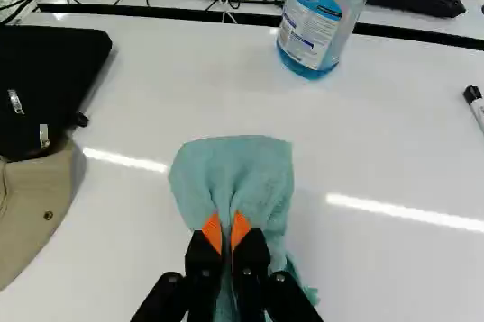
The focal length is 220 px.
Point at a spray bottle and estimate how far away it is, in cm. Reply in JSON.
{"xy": [311, 22], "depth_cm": 29.1}
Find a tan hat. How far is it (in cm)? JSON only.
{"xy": [12, 223], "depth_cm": 27.6}
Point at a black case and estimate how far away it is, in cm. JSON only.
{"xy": [13, 84], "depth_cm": 31.5}
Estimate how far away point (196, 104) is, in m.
0.347
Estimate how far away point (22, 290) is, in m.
0.249
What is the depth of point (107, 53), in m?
0.383
